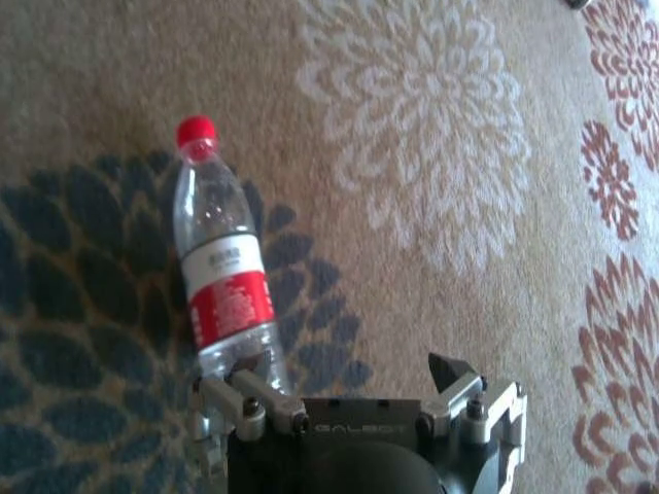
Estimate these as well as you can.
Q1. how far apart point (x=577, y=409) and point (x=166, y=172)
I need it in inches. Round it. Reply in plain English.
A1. A straight line from point (x=577, y=409) to point (x=166, y=172) would be 23 inches long.

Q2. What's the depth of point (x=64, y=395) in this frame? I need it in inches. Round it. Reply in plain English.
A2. The z-distance from the camera to point (x=64, y=395) is 9 inches.

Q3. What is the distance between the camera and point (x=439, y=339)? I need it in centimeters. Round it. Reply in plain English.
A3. The depth of point (x=439, y=339) is 40 centimeters.

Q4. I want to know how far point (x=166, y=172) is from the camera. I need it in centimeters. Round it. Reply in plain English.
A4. From the lens, point (x=166, y=172) is about 30 centimeters away.

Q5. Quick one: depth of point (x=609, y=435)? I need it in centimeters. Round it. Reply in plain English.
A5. Point (x=609, y=435) sits 51 centimeters from the camera.

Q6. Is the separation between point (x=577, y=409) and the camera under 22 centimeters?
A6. no

